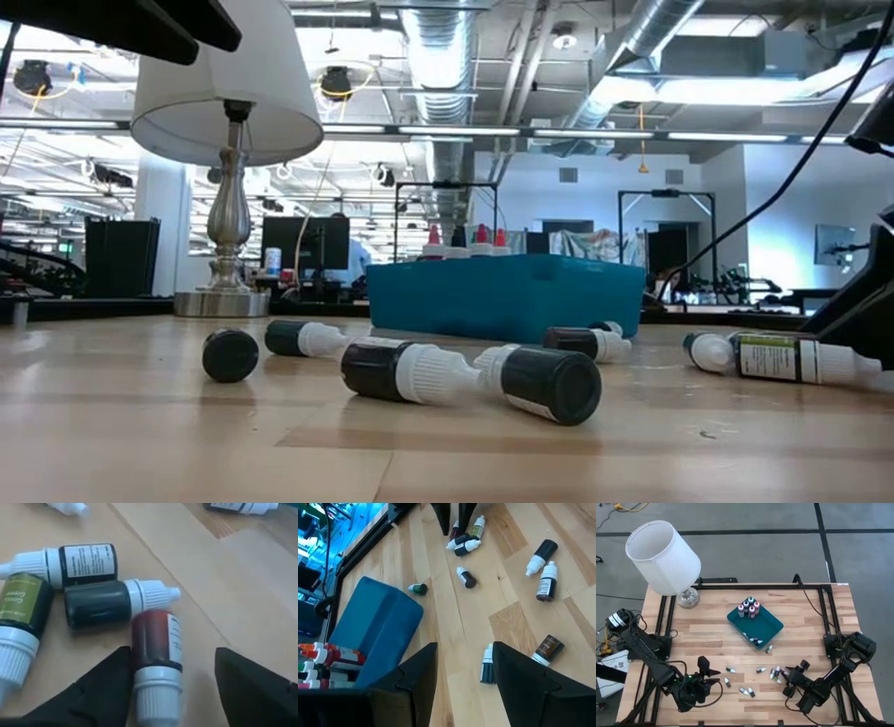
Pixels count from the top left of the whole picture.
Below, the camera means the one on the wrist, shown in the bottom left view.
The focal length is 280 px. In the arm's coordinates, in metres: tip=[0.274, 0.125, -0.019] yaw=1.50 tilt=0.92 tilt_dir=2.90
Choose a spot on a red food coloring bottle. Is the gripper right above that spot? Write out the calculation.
Red food coloring bottle: at (156, 668)
Going straight down, the gripper lands at: (173, 657)
Error right in the picture ≈ -0.009 m
Error up in the picture ≈ -0.010 m
Picture right, in the arm's axes = (cos(yaw), sin(yaw)) = (cos(1.50), sin(1.50)) = (0.071, 0.997)
Picture up, in the arm's axes = (-sin(yaw), cos(yaw)) = (-0.997, 0.071)
Move = error right · picture right + error up · picture up = -0.009 · (0.071, 0.997) + (-0.010) · (-0.997, 0.071) = (0.009, -0.010) m
New position = tip + move = (0.274, 0.125) + (0.009, -0.010) = (0.283, 0.115) m
Distance to move = √(0.009² + (-0.010)²) = 0.013 m
Lined up (within 0.02 m)? 0.013 < 0.02, so yes
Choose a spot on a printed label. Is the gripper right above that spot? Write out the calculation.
Printed label: at (91, 561)
Going straight down, the gripper lands at: (173, 657)
Error right in the picture ≈ -0.034 m
Error up in the picture ≈ 0.034 m
Picture right, in the arm's axes = (cos(yaw), sin(yaw)) = (cos(1.50), sin(1.50)) = (0.071, 0.997)
Picture up, in the arm's axes = (-sin(yaw), cos(yaw)) = (-0.997, 0.071)
Move = error right · picture right + error up · picture up = -0.034 · (0.071, 0.997) + 0.034 · (-0.997, 0.071) = (-0.036, -0.031) m
New position = tip + move = (0.274, 0.125) + (-0.036, -0.031) = (0.238, 0.094) m
Distance to move = √((-0.036)² + (-0.031)²) = 0.048 m
Lined up (within 0.02 m)? 0.048 ≥ 0.02, so no
